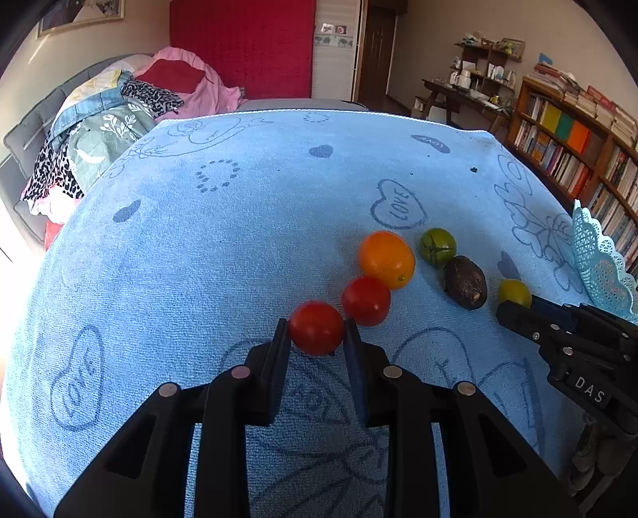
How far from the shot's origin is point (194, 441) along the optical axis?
0.084 metres

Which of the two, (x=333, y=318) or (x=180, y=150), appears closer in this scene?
(x=333, y=318)

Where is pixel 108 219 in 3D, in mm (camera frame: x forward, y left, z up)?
(181, 213, 44)

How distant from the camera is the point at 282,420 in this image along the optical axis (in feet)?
0.336

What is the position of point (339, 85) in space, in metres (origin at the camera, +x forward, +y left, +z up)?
(2.591, -0.293, 2.312)

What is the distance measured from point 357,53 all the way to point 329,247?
3.471 m

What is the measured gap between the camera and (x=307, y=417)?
105 mm

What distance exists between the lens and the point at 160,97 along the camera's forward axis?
79.3 centimetres

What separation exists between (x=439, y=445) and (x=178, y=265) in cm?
20.0

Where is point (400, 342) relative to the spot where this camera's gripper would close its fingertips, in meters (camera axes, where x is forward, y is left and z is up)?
(0.005, -0.050, -0.013)

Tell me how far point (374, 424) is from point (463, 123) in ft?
9.705

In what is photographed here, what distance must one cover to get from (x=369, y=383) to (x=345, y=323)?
0.043 meters

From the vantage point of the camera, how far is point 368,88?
410.5cm

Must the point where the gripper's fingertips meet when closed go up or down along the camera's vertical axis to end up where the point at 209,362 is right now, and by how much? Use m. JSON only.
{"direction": "down", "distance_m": 0.019}

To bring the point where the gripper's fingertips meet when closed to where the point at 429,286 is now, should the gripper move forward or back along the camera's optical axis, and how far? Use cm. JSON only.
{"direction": "forward", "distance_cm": 3.2}

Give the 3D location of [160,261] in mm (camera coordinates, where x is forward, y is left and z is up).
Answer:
(156, 116, 1)

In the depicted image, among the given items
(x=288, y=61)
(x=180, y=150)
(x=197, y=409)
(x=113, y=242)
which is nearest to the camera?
(x=197, y=409)

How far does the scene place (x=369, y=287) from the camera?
130 millimetres

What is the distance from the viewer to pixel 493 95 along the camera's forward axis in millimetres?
1365

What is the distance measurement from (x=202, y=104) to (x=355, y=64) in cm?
241.4

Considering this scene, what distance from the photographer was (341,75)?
2.491 meters

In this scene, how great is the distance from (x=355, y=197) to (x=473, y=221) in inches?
5.15

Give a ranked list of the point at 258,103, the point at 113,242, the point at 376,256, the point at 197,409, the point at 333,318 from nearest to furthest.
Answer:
the point at 197,409, the point at 333,318, the point at 376,256, the point at 113,242, the point at 258,103

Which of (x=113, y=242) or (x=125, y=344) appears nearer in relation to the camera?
(x=125, y=344)

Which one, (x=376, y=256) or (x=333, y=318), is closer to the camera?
(x=333, y=318)

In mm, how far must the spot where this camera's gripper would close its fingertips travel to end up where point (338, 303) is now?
25

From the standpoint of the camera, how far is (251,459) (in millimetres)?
87
